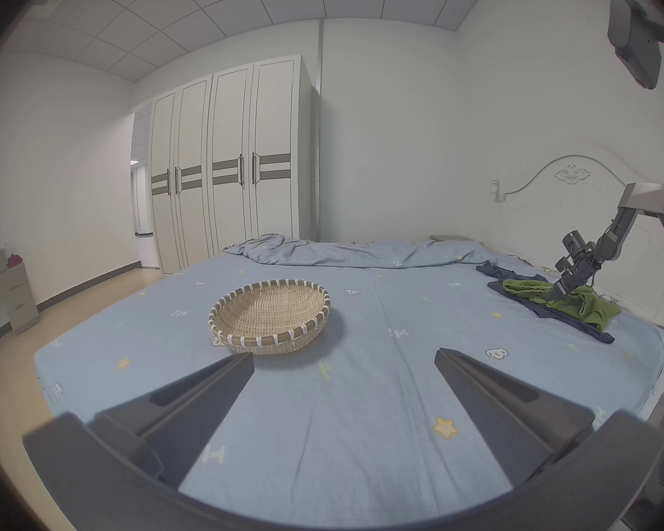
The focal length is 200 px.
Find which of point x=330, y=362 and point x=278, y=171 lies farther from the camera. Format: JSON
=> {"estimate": "point x=278, y=171"}
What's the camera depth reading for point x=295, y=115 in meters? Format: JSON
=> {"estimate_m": 1.2}
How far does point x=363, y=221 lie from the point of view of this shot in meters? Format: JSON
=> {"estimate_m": 1.9}
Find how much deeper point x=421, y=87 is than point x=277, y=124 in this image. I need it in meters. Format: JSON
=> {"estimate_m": 0.2}
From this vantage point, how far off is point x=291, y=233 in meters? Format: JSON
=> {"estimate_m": 1.5}
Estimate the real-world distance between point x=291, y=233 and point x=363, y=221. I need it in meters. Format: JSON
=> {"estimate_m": 0.8}
